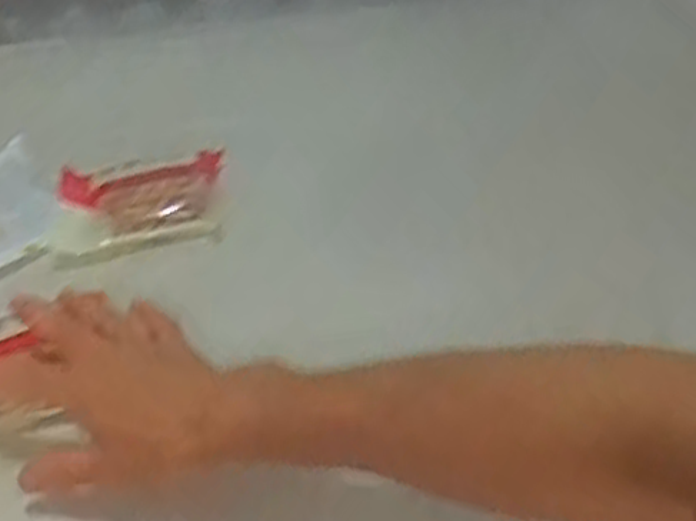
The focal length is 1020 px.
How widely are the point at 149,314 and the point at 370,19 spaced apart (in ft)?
2.661

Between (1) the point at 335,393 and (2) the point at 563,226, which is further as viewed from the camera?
(2) the point at 563,226

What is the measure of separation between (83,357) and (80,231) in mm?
205

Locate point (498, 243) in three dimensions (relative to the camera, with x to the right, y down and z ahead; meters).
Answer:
(0.228, -0.026, 1.546)

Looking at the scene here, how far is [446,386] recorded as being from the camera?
0.376 m

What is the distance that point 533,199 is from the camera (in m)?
1.449

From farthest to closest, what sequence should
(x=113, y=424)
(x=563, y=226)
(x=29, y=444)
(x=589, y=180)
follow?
(x=563, y=226), (x=589, y=180), (x=29, y=444), (x=113, y=424)

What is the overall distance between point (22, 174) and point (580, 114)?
2.578 feet

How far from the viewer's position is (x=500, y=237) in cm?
152.8

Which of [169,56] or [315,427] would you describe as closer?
[315,427]

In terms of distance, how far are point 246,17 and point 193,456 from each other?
3.331ft

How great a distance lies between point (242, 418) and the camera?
1.442ft

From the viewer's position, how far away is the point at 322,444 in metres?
0.427

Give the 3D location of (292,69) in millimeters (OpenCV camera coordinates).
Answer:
(-77, -264, 1400)

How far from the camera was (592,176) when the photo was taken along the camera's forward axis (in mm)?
1344

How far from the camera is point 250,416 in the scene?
0.436 m

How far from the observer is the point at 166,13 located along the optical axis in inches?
55.79

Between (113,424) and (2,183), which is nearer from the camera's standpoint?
(113,424)

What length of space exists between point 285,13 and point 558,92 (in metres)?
0.373

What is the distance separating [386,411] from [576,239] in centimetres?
107.1

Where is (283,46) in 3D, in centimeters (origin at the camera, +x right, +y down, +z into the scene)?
(-8.7, -29.2, 138.2)

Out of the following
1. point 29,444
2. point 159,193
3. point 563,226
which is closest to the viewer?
point 29,444

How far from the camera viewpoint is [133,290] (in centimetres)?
68.8
